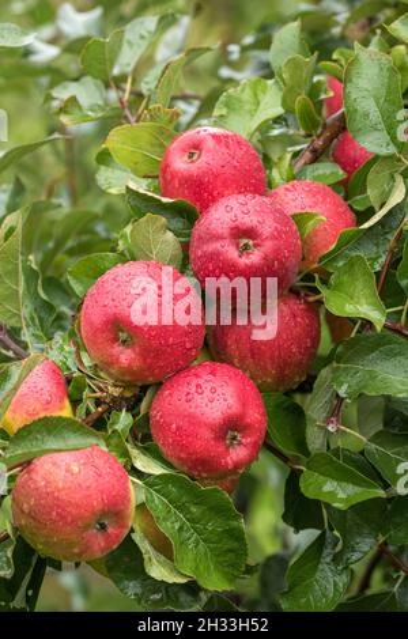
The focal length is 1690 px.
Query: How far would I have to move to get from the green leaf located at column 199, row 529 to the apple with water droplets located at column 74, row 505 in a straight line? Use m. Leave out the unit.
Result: 0.093
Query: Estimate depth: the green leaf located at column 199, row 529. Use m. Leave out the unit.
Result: 1.031
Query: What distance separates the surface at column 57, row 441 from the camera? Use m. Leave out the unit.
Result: 0.958
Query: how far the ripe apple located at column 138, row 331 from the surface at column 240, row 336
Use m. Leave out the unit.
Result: 0.075
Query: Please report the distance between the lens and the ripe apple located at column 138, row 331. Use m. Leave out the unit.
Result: 1.031
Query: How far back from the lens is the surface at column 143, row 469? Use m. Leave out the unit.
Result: 1.027
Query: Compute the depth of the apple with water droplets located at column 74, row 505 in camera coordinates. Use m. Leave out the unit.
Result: 0.975
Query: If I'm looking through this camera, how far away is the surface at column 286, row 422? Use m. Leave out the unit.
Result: 1.093
